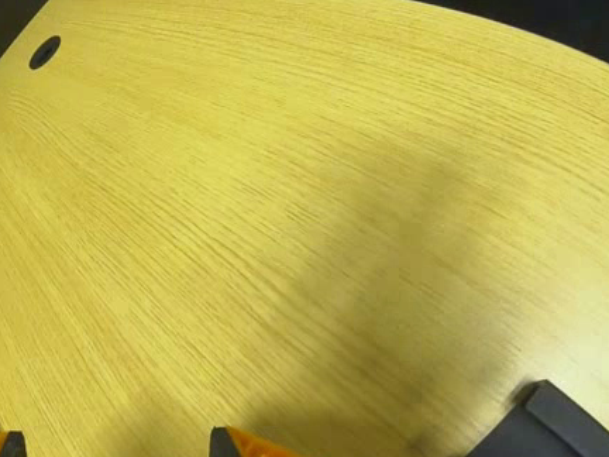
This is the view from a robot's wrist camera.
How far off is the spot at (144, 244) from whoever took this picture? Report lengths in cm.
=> approximately 25.4 cm
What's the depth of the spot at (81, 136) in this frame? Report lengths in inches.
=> approximately 12.9 in
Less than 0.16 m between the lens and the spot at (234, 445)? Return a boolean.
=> true
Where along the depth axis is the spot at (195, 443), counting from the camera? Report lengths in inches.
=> approximately 7.5 in
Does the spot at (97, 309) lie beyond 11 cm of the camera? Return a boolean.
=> true
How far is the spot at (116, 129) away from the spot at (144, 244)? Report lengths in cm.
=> approximately 12.2 cm
